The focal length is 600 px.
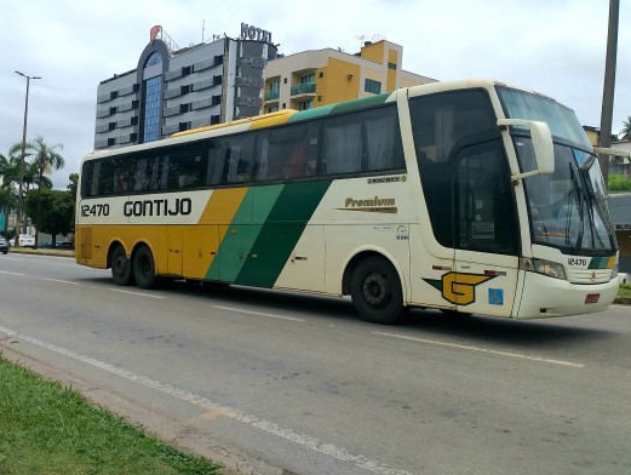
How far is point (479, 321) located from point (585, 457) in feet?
19.9

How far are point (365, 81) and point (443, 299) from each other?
64.0 m

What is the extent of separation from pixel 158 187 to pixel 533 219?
8.90 metres

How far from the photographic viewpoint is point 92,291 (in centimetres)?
1362

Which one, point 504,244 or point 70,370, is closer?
point 70,370

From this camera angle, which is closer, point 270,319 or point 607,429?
point 607,429

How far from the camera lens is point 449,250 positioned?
8.32 meters

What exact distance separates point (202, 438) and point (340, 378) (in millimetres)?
2119

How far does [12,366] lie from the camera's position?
575cm

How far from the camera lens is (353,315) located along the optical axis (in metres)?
10.5

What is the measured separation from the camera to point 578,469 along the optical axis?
395 centimetres

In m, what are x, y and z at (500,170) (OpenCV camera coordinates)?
(2.37, -0.86, 7.84)

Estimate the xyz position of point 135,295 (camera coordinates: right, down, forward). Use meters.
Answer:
(-3.98, 1.27, 13.11)

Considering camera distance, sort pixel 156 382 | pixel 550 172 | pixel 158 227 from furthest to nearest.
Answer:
pixel 158 227, pixel 550 172, pixel 156 382

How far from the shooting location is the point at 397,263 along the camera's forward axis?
29.3ft

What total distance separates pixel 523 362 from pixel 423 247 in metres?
2.28

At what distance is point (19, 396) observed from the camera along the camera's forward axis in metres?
4.68

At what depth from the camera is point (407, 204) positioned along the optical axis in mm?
8848

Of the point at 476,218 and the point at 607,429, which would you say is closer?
the point at 607,429

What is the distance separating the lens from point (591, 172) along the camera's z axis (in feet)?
27.8

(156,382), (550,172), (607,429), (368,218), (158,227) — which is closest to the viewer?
(607,429)

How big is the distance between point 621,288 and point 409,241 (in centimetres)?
958

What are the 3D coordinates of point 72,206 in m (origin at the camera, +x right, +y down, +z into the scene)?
(-26.02, -3.31, 63.35)
